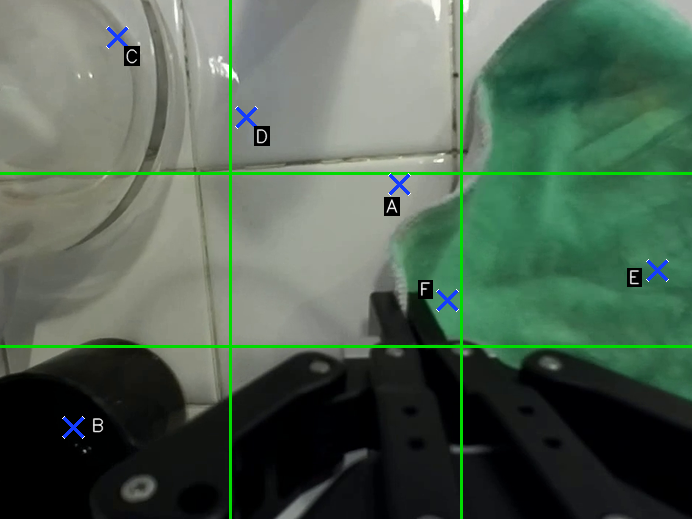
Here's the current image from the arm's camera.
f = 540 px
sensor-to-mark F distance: 22.7 centimetres
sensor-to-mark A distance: 23.3 centimetres
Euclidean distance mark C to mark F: 18.2 centimetres
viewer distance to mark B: 25.9 centimetres
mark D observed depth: 23.5 centimetres
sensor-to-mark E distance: 22.5 centimetres
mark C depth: 23.0 centimetres
